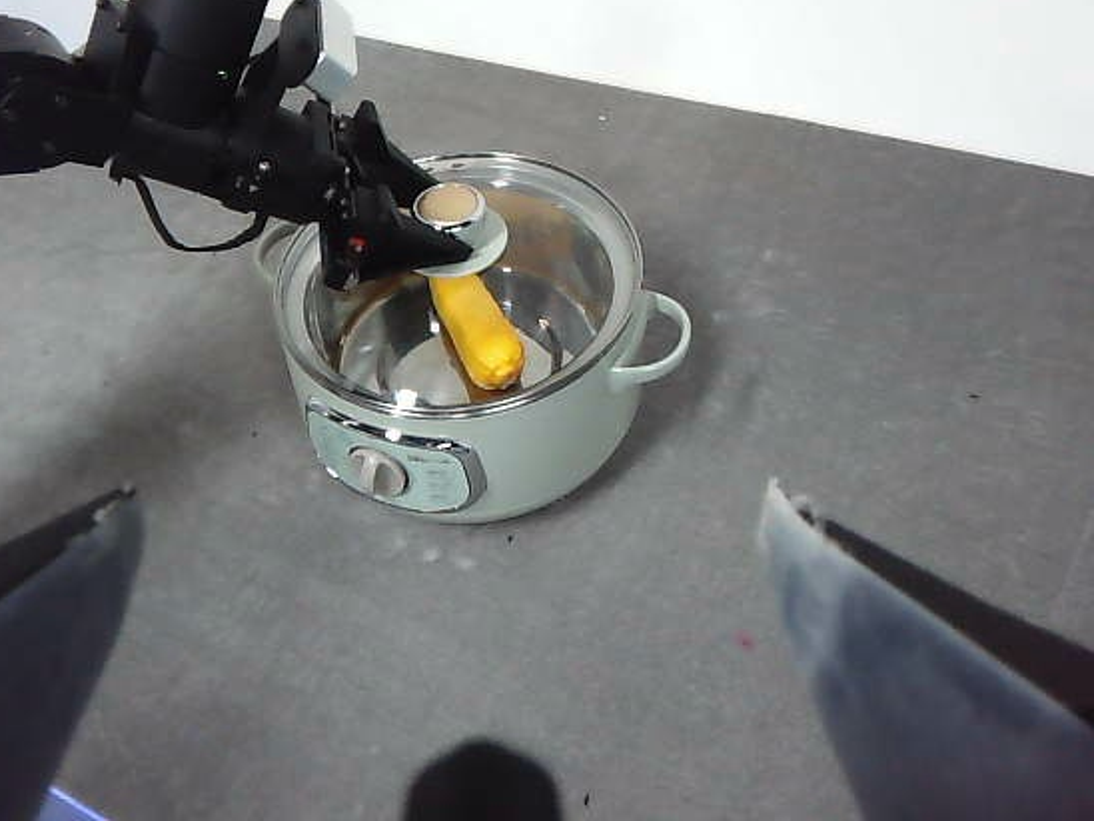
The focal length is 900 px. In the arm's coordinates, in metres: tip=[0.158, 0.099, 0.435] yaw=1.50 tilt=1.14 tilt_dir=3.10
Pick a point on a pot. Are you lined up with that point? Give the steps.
Pot: pixel (444, 450)
Going straight down, the gripper lands: below the image
Error right in the image ~ -0.033 m
Error up in the image ~ 0.240 m
Image right, in the arm's axes = (cos(yaw), sin(yaw)) = (cos(1.50), sin(1.50)) = (0.071, 0.997)
Image up, in the arm's axes = (-sin(yaw), cos(yaw)) = (-0.997, 0.071)
Move = error right * image right + error up * image up = -0.033 * (0.071, 0.997) + 0.240 * (-0.997, 0.071) = (-0.242, -0.016) m
New position = tip + move = (0.158, 0.099) + (-0.242, -0.016) = (-0.084, 0.083) m
Length of the move = sqrt((-0.242)**2 + (-0.016)**2) = 0.243 m
Lined up (within 0.02 m)? 0.243 >= 0.02, so no
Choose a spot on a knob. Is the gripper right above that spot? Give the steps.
Knob: pixel (378, 472)
Going straight down, the gripper lands: below the image
Error right in the image ~ -0.074 m
Error up in the image ~ 0.243 m
Image right, in the arm's axes = (cos(yaw), sin(yaw)) = (cos(1.50), sin(1.50)) = (0.071, 0.997)
Image up, in the arm's axes = (-sin(yaw), cos(yaw)) = (-0.997, 0.071)
Move = error right * image right + error up * image up = -0.074 * (0.071, 0.997) + 0.243 * (-0.997, 0.071) = (-0.248, -0.057) m
New position = tip + move = (0.158, 0.099) + (-0.248, -0.057) = (-0.090, 0.042) m
Length of the move = sqrt((-0.248)**2 + (-0.057)**2) = 0.254 m
Lined up (within 0.02 m)? 0.254 >= 0.02, so no
